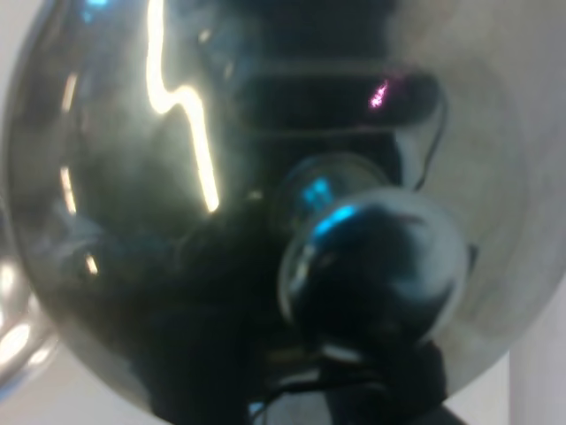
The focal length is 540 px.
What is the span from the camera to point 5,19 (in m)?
0.194

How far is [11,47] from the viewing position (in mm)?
196

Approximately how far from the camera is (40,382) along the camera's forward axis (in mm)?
224

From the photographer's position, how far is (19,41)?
196 mm

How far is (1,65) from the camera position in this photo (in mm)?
196
